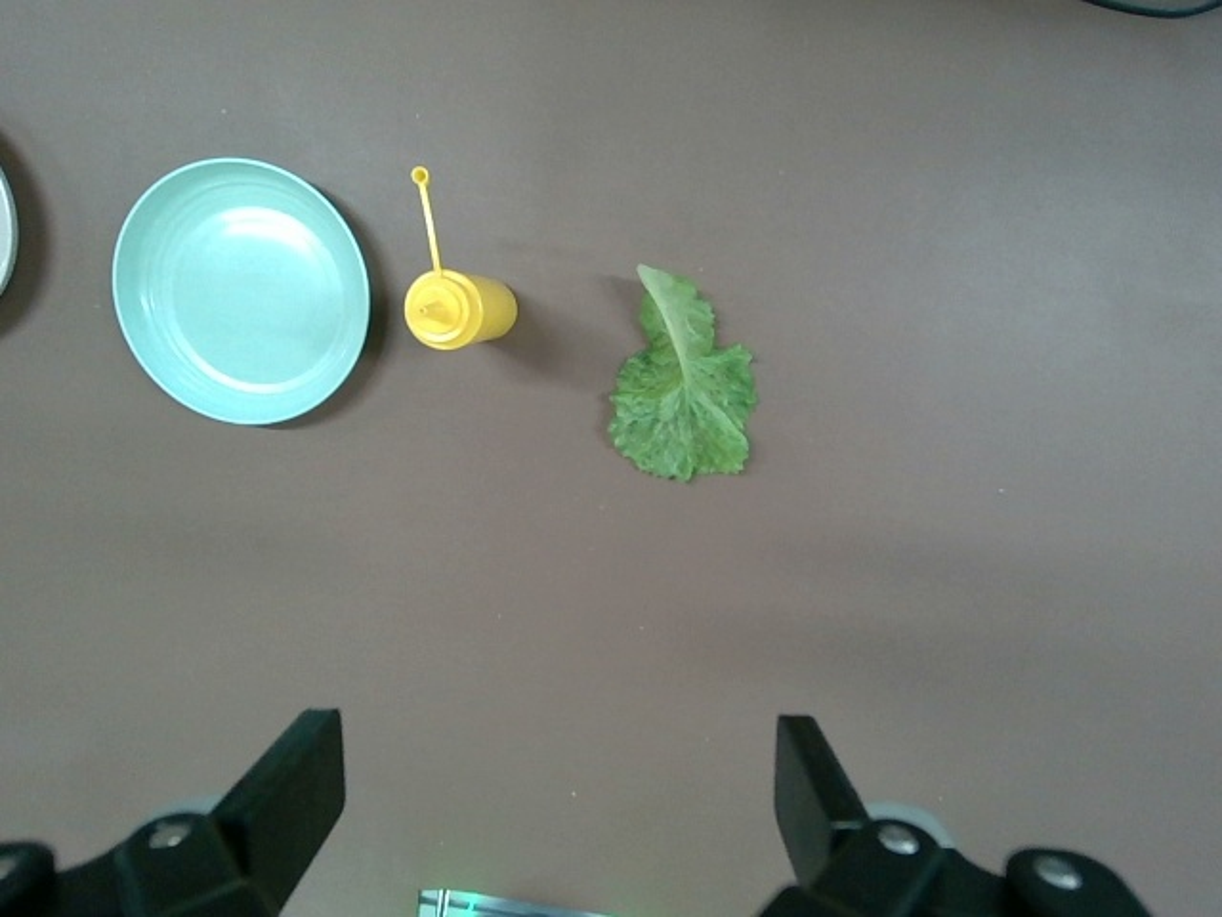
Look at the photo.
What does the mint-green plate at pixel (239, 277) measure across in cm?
19.9 cm
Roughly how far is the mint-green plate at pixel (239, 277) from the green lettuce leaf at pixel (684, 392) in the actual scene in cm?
36.0 cm
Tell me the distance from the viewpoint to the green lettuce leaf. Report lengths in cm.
56.7 cm
